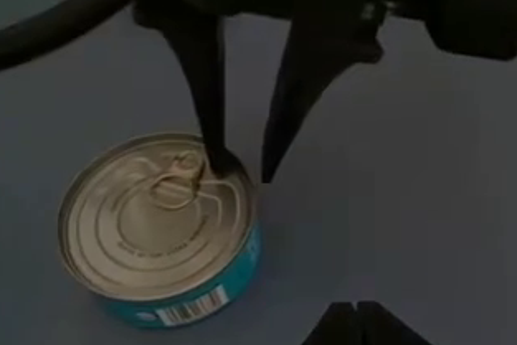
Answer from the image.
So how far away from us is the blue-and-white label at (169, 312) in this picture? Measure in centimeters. 22.4 cm
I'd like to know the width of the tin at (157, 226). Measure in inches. 3.3 in
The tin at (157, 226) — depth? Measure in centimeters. 23.0 cm
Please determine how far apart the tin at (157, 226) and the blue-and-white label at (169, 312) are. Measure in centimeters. 3.7 cm
